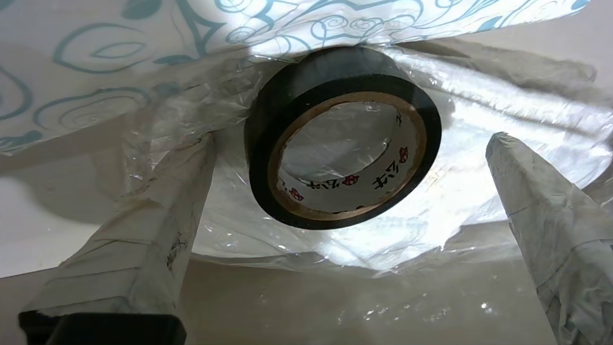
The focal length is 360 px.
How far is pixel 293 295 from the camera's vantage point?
21.3 cm

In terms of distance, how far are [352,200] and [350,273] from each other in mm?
81

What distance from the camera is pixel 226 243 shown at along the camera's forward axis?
0.188 metres

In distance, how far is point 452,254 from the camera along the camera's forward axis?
0.814 ft

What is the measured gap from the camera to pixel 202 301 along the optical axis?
7.92 inches

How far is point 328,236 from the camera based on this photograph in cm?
19.4

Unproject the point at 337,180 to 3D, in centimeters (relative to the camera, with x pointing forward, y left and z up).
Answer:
(16.4, -1.4, -0.3)

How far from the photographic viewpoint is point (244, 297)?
20.7 cm

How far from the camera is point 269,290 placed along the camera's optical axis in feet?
0.696

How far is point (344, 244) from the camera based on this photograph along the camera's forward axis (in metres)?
0.201

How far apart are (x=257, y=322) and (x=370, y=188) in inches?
4.07

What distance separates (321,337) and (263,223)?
78 mm

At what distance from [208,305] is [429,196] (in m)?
0.135

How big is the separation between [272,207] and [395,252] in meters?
0.102

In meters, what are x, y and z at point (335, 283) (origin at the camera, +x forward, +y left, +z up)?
(0.222, -0.018, -0.069)

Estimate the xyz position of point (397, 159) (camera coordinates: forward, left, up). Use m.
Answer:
(0.153, -0.039, 0.006)

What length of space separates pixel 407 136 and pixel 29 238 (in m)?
0.170

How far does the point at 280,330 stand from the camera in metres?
0.203
